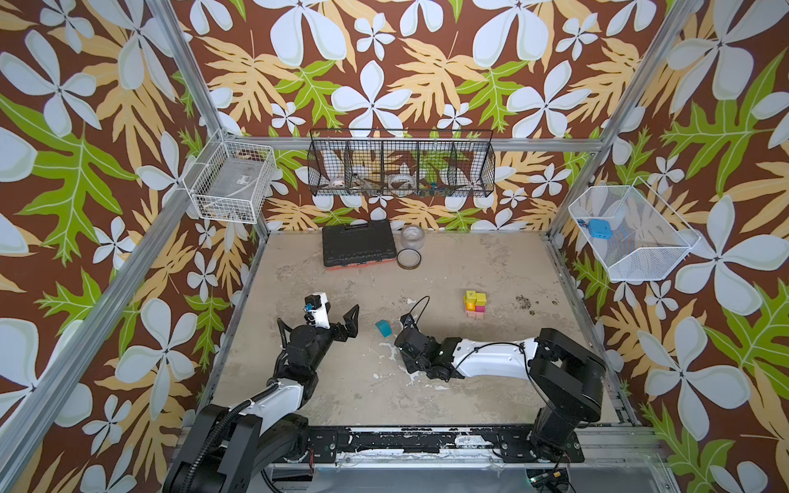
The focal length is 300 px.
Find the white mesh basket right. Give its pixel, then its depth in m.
(636, 235), 0.831 m
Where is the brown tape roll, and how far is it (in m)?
(409, 259), 1.142 m
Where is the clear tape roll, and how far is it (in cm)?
(412, 236), 121.2 cm
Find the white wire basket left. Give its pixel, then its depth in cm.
(229, 182), 86.6 cm
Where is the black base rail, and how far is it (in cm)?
(513, 443), 75.8 cm
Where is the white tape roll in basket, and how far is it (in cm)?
(400, 181), 100.8 cm
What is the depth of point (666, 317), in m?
0.74
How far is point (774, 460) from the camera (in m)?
0.52
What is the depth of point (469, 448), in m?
0.76
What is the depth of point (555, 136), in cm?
95.2
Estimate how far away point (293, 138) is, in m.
0.95
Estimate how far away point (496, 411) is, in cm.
81.1
